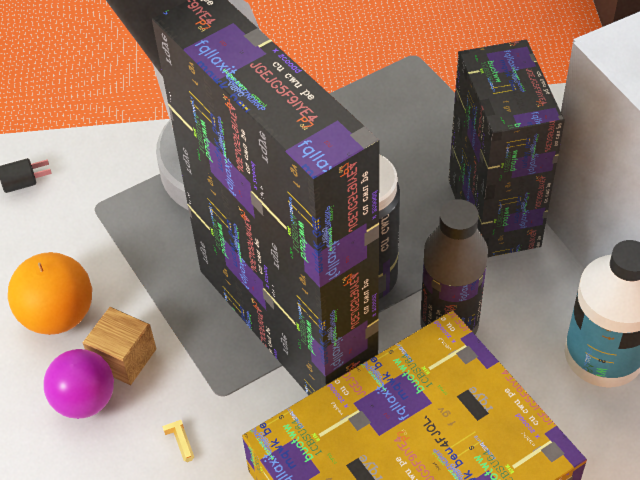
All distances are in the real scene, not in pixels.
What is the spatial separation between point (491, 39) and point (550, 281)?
1.61m

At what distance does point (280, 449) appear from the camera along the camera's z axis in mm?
907

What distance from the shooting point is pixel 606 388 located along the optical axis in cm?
100.1

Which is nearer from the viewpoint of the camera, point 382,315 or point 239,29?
point 239,29

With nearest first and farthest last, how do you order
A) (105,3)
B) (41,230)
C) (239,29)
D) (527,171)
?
(239,29) → (527,171) → (41,230) → (105,3)

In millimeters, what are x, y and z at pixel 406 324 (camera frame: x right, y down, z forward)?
(76, 74, 1047)

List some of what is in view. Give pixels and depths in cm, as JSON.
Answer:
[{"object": "hex key", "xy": [180, 439], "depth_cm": 97.6}, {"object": "box", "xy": [505, 144], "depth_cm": 96.5}]

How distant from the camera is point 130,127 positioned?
1.20 metres

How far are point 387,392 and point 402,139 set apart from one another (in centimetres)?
32.8

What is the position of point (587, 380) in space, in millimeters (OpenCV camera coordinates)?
(224, 118, 1003)

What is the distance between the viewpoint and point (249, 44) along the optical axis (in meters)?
0.83

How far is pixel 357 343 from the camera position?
36.84 inches

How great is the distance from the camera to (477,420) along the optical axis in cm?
91.6

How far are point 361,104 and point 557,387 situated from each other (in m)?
0.37

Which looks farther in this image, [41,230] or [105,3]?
[105,3]

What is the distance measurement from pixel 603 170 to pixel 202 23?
354 mm

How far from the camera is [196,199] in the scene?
982 mm

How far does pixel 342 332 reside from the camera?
2.979 feet
